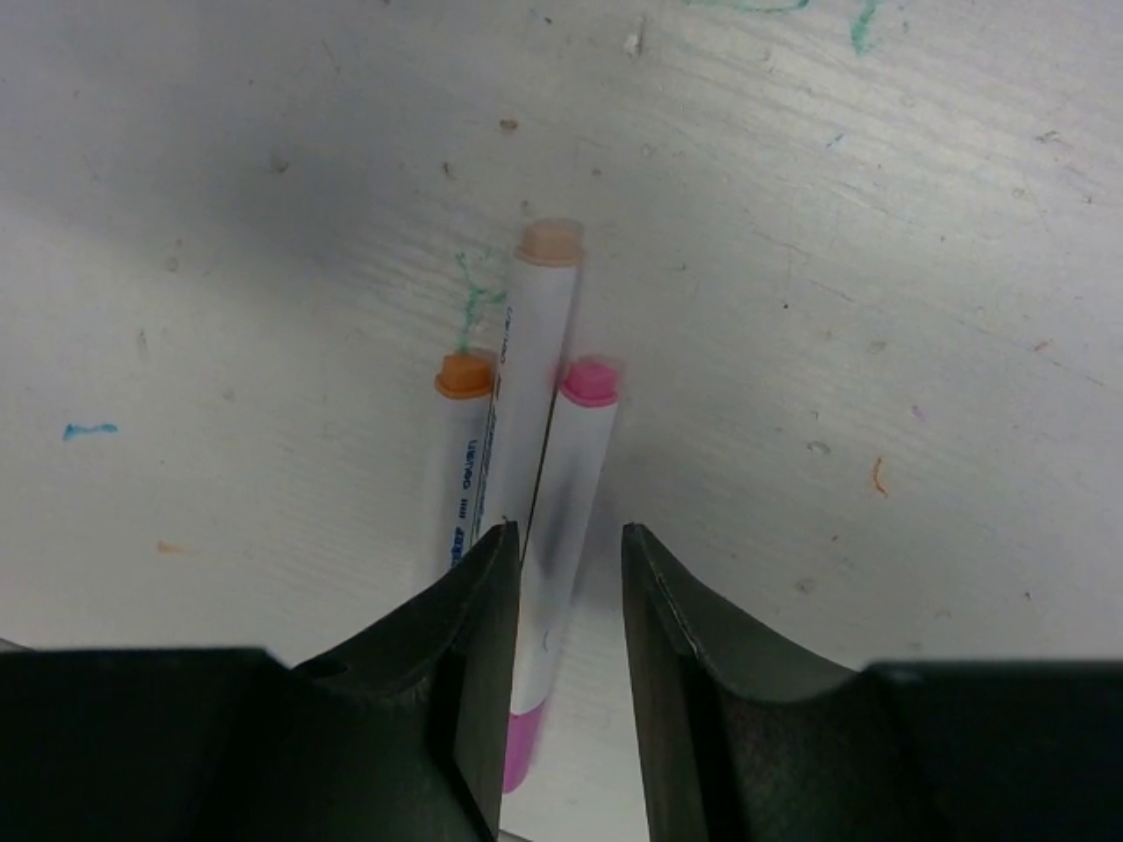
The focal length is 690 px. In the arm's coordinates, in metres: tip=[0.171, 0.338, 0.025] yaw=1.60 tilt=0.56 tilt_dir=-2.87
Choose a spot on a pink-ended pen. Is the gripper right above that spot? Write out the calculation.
Pink-ended pen: pixel (583, 416)
Going straight down, the gripper lands at: (577, 491)
Error right in the picture ~ 0.001 m
Error up in the picture ~ 0.018 m
Picture right, in the arm's axes = (cos(yaw), sin(yaw)) = (cos(1.60), sin(1.60)) = (-0.029, 1.000)
Picture up, in the arm's axes = (-sin(yaw), cos(yaw)) = (-1.000, -0.029)
Move = error right * picture right + error up * picture up = 0.001 * (-0.029, 1.000) + 0.018 * (-1.000, -0.029) = (-0.018, 0.000) m
Goal = tip + move = (0.171, 0.338) + (-0.018, 0.000) = (0.153, 0.338) m
Distance to move = sqrt((-0.018)**2 + 0.000**2) = 0.018 m
Lined up (within 0.02 m)? 0.018 < 0.02, so yes
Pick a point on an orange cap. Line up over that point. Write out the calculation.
Orange cap: pixel (465, 376)
Going straight down, the gripper lands at: (577, 491)
Error right in the picture ~ -0.025 m
Error up in the picture ~ 0.028 m
Picture right, in the arm's axes = (cos(yaw), sin(yaw)) = (cos(1.60), sin(1.60)) = (-0.029, 1.000)
Picture up, in the arm's axes = (-sin(yaw), cos(yaw)) = (-1.000, -0.029)
Move = error right * picture right + error up * picture up = -0.025 * (-0.029, 1.000) + 0.028 * (-1.000, -0.029) = (-0.027, -0.026) m
Goal = tip + move = (0.171, 0.338) + (-0.027, -0.026) = (0.144, 0.312) m
Distance to move = sqrt((-0.027)**2 + (-0.026)**2) = 0.037 m
Lined up already (within 0.02 m)? 0.037 >= 0.02, so no
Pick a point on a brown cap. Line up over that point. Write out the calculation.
Brown cap: pixel (551, 241)
Going straight down, the gripper lands at: (577, 491)
Error right in the picture ~ -0.005 m
Error up in the picture ~ 0.056 m
Picture right, in the arm's axes = (cos(yaw), sin(yaw)) = (cos(1.60), sin(1.60)) = (-0.029, 1.000)
Picture up, in the arm's axes = (-sin(yaw), cos(yaw)) = (-1.000, -0.029)
Move = error right * picture right + error up * picture up = -0.005 * (-0.029, 1.000) + 0.056 * (-1.000, -0.029) = (-0.056, -0.007) m
Goal = tip + move = (0.171, 0.338) + (-0.056, -0.007) = (0.115, 0.331) m
Distance to move = sqrt((-0.056)**2 + (-0.007)**2) = 0.056 m
Lined up already (within 0.02 m)? 0.056 >= 0.02, so no
